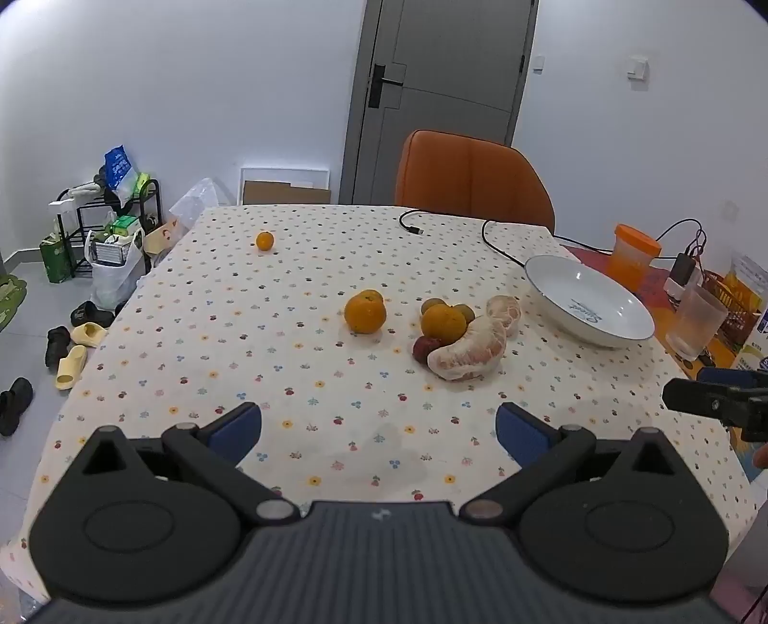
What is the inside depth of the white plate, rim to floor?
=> 3.3 cm.
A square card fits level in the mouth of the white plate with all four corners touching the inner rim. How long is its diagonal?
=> 19.1 cm.
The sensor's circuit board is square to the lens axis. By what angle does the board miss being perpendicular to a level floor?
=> 34 degrees.
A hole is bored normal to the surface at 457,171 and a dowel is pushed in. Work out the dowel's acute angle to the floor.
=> 22 degrees.
